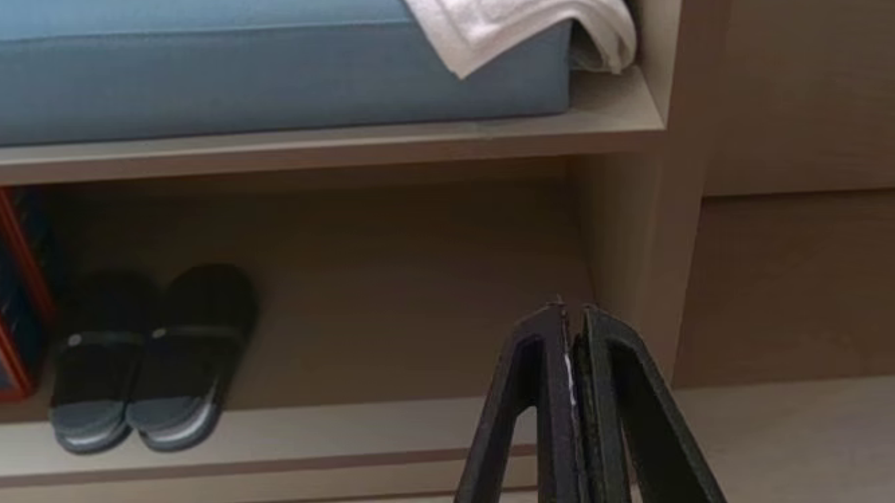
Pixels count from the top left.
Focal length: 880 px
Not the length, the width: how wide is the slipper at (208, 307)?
Maybe 10.2 centimetres.
